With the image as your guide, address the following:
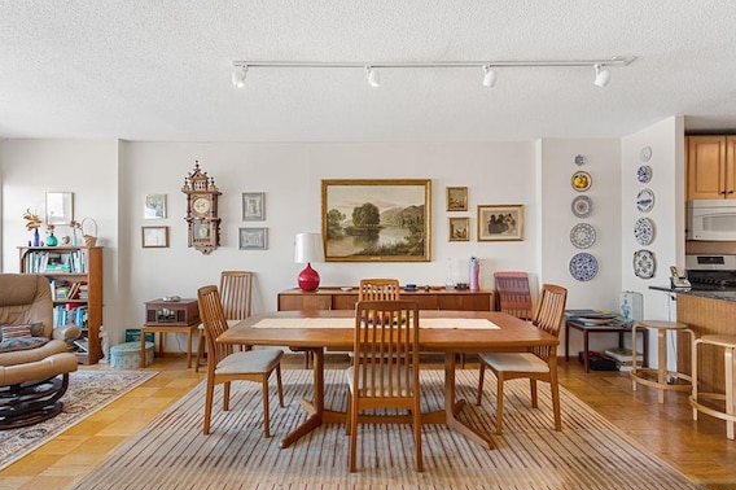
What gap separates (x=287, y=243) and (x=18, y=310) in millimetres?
2636

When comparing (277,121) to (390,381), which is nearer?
(390,381)

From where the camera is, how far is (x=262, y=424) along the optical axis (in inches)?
110

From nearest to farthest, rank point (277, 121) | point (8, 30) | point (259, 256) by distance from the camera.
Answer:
point (8, 30)
point (277, 121)
point (259, 256)

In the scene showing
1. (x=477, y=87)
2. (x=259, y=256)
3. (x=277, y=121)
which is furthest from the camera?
(x=259, y=256)

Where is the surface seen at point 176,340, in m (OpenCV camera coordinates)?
(-2.37, 1.17, 4.58)

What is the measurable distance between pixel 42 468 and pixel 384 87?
348 cm

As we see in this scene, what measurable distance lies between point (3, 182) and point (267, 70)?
13.3 feet

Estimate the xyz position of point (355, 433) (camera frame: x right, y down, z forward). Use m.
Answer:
(-0.08, 1.11, 2.20)

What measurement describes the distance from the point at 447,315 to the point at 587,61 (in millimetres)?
2153

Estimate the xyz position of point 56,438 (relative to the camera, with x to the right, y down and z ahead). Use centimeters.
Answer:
(-220, 136, 261)

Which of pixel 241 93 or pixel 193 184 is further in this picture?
pixel 193 184

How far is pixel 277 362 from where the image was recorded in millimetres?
2807

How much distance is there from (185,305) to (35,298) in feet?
4.29

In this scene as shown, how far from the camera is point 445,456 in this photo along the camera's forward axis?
2383 mm

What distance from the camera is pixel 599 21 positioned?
2118 millimetres

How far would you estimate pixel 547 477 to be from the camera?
219 cm

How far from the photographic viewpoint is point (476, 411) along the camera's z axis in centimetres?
304

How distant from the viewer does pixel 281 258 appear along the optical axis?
15.3 feet

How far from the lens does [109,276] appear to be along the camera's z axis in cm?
450

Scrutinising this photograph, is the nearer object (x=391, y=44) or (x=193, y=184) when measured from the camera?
(x=391, y=44)

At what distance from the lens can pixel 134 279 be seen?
461 cm

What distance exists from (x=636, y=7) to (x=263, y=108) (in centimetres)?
283
